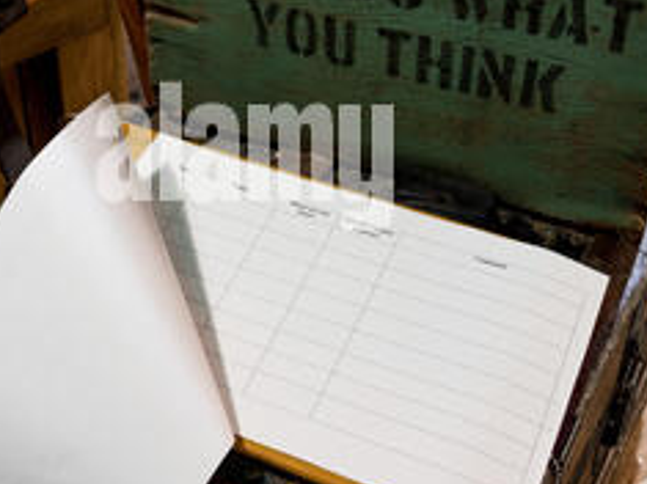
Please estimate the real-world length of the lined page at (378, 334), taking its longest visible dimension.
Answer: It comes to about 271 mm.
